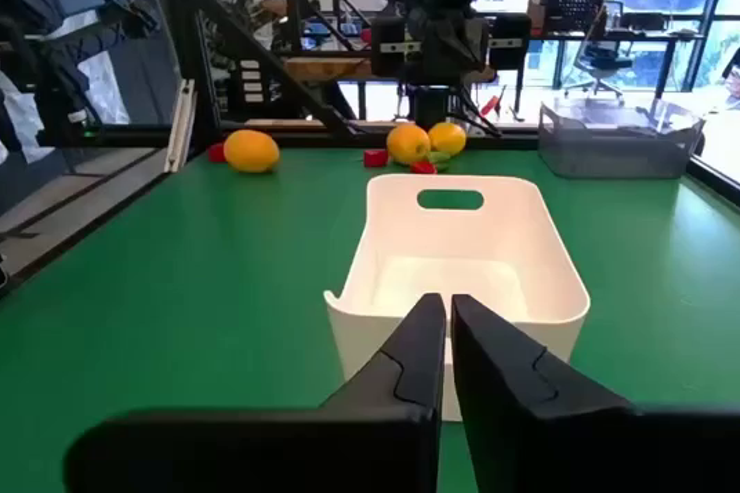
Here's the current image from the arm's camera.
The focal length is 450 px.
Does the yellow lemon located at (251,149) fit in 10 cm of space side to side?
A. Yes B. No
A

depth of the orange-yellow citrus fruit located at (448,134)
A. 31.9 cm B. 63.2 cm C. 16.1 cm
B

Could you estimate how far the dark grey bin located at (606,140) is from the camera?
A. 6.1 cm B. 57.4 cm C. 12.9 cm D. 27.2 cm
B

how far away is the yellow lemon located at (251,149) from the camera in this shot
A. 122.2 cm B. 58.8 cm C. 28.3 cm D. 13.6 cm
B

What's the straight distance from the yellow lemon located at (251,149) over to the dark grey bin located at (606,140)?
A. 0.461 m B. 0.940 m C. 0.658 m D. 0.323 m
A

